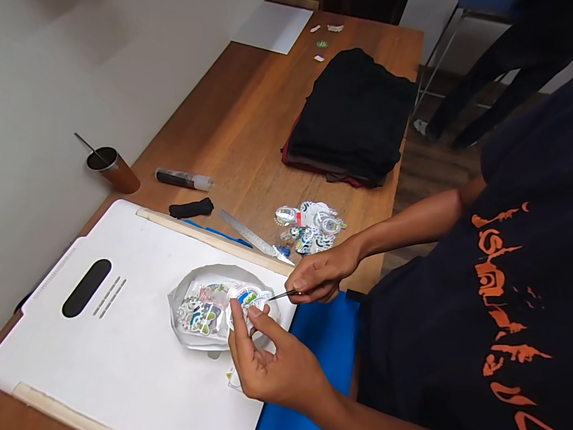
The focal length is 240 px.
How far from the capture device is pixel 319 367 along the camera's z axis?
0.28 meters

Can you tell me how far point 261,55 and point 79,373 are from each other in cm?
126.2

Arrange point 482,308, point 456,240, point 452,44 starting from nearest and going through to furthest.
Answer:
point 482,308
point 456,240
point 452,44

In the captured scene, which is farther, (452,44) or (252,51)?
(452,44)

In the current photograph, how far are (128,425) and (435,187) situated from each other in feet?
6.67

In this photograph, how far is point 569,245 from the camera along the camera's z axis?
0.666ft

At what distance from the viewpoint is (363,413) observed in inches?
11.11

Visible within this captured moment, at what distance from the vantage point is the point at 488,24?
4.802 ft

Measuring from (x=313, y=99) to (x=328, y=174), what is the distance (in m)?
0.32

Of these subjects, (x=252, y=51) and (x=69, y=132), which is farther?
(x=252, y=51)

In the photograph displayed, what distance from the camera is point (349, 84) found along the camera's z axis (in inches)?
37.91

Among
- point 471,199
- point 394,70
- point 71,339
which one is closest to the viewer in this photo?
point 471,199

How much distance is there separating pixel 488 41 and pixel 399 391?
2105mm

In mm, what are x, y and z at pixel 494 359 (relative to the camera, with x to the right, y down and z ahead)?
(195, 135, 229)

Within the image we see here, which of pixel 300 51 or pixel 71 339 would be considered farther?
pixel 300 51

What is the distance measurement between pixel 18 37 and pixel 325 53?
1.11 metres

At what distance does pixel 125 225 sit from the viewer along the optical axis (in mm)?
567

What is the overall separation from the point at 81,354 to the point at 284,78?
1137 millimetres

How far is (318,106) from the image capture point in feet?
3.06

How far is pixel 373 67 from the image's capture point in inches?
37.60

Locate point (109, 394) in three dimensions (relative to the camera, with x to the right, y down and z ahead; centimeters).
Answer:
(-31.5, 31.9, 43.5)

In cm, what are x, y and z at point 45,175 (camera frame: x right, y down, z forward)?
(-65.4, -10.8, 66.3)

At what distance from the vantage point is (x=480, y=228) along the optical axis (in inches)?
11.80
